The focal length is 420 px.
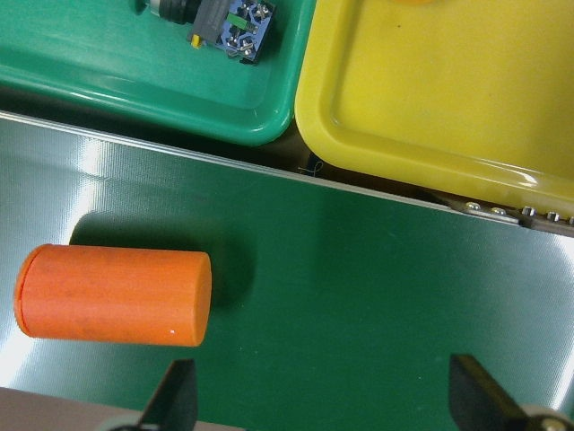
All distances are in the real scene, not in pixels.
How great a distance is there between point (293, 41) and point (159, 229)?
131mm

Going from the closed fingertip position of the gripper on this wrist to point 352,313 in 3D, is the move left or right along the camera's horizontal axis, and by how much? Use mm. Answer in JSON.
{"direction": "right", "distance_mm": 23}

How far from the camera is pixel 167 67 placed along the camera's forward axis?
26.2cm

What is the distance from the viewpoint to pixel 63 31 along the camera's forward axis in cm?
25.4

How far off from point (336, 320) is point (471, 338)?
0.249 ft

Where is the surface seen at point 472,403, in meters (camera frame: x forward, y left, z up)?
(0.126, -0.055, -0.057)

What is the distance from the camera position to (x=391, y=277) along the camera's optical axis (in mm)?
222

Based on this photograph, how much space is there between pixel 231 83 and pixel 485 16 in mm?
163

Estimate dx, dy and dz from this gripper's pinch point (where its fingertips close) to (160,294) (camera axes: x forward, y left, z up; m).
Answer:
(0.023, 0.068, 0.023)

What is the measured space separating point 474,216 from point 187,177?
148 mm

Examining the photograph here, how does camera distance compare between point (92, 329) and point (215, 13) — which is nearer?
point (92, 329)

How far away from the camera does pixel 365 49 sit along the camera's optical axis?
260mm

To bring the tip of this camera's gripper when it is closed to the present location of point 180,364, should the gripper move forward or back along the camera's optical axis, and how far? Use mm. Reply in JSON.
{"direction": "back", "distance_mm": 21}

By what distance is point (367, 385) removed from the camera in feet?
0.78

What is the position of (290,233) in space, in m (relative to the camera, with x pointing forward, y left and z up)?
(0.216, -0.001, -0.010)

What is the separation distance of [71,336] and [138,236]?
0.183ft

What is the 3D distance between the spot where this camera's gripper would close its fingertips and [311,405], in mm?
94

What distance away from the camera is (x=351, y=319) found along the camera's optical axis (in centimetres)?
22.7

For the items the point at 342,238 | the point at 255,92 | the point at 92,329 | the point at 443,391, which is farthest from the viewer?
the point at 255,92

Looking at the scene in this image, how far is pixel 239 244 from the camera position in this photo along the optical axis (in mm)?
217

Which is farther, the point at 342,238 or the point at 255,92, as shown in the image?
the point at 255,92

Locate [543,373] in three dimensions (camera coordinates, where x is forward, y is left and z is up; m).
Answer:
(0.237, -0.145, -0.090)

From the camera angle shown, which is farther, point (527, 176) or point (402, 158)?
point (527, 176)

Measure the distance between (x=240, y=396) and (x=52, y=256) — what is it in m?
0.13

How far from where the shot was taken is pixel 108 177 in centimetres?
20.8

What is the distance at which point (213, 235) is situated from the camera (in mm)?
216

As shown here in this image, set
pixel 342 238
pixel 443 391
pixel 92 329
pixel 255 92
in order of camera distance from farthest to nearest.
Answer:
pixel 255 92 > pixel 443 391 > pixel 342 238 > pixel 92 329
